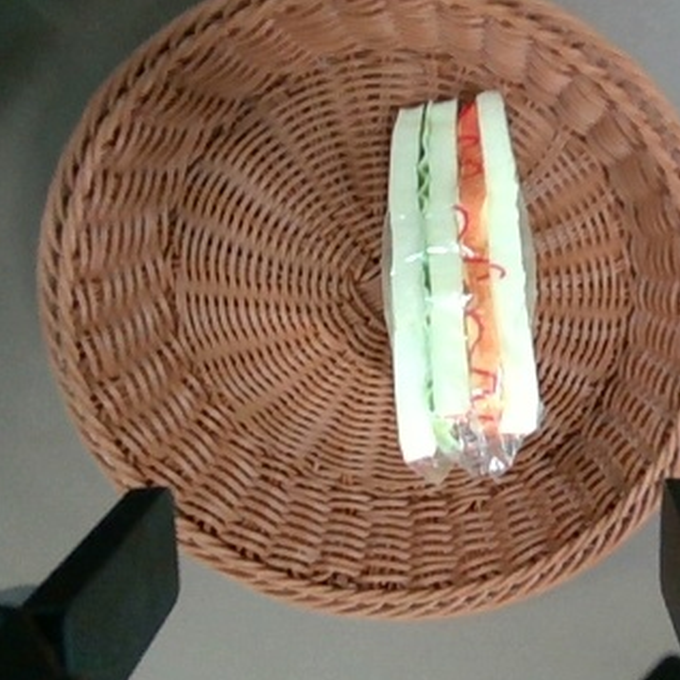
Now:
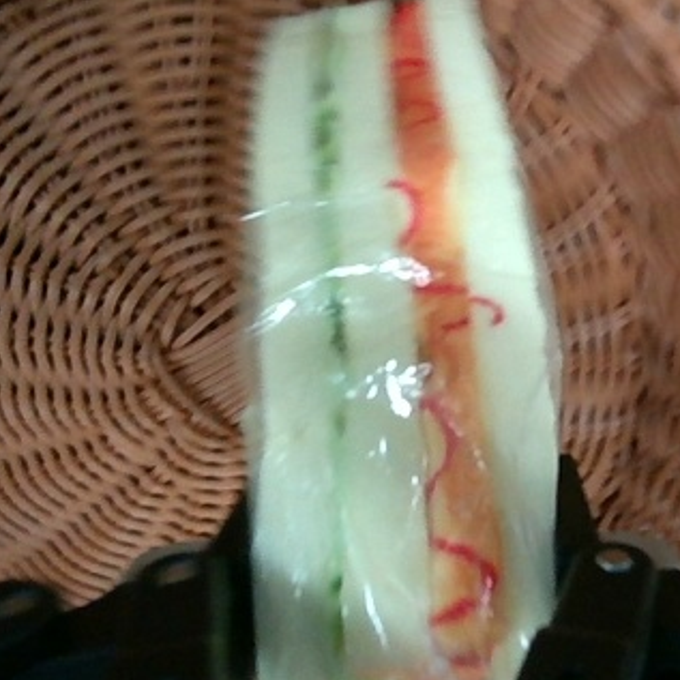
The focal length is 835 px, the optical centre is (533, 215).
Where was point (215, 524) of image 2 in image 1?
[377, 387]
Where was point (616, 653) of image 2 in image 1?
on the gripper
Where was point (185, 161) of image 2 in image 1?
[373, 175]
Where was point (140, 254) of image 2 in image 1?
[345, 227]
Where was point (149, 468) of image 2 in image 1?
[341, 353]
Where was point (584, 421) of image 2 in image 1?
[596, 329]
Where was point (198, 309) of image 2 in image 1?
[375, 259]
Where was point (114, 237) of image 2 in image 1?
[331, 217]
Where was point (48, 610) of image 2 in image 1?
on the gripper
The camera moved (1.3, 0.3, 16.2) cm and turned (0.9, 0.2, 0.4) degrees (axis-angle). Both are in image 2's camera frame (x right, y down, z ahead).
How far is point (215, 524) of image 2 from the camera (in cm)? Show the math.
Match in image 1: (377, 387)
Lens distortion: small
Without the rotation = (377, 387) rotated by (-0.9, -0.2, -0.4) degrees = (375, 402)
Shift in x = 375 − 215 = 160 px
Pixels from centre = 375 − 533 = -158 px
Depth = (focal length × move right − pixels from centre × move ahead) / shift = (835 × 1.3 − (-158) × 16.2) / 160 = (1085.5 − (-2559.6)) / 160 = 3645.1 / 160 = 22.8 cm
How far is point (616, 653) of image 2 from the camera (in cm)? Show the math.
Match in image 1: it moves with the camera, so can't triangulate
Depth ≈ 8.9 cm
